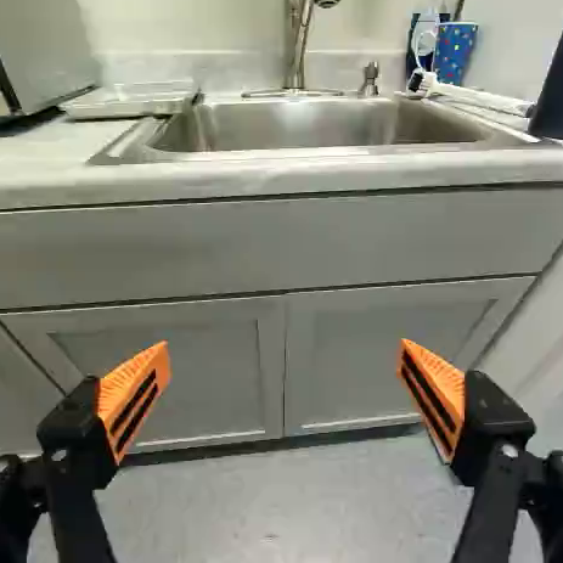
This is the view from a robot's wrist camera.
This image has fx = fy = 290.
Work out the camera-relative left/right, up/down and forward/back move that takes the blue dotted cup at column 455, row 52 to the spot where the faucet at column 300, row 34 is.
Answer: left 34.8 cm; up 4.3 cm; forward 0.8 cm
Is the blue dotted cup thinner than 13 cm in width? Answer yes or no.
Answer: yes
